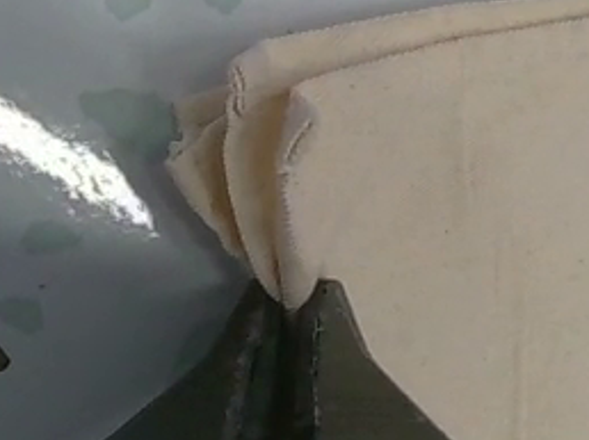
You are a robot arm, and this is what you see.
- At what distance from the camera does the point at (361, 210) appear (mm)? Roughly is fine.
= 161
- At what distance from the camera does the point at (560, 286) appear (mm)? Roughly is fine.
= 189
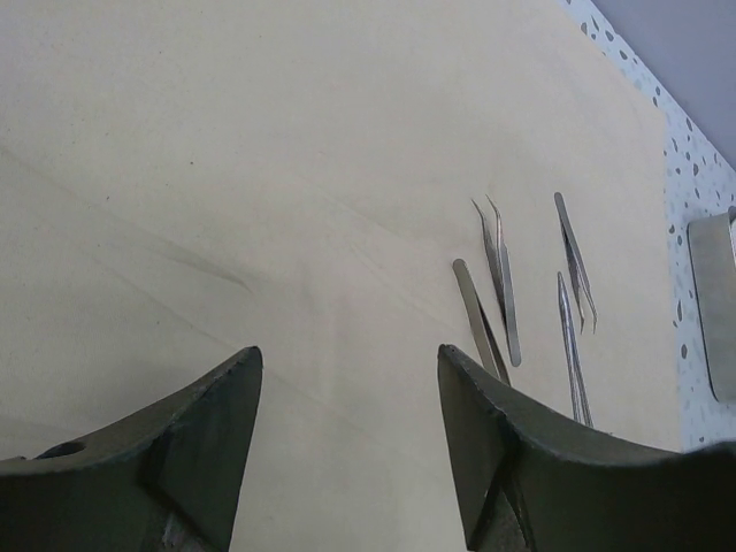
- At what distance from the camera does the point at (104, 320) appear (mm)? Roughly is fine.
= 166
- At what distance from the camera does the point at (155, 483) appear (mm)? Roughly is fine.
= 73
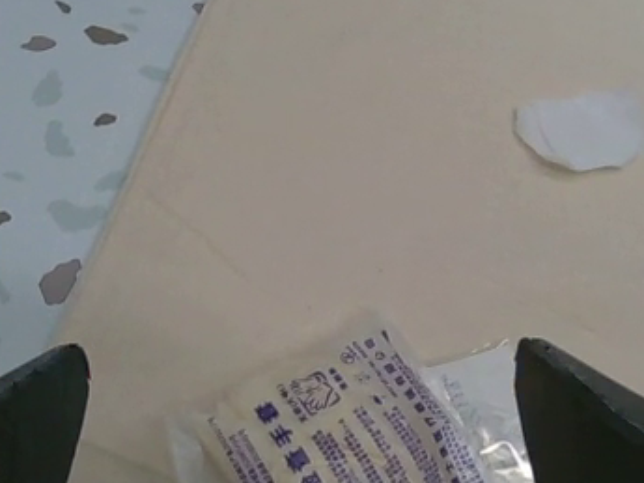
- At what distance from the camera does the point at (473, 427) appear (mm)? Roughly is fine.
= 289
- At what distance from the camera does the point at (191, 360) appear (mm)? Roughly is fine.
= 271
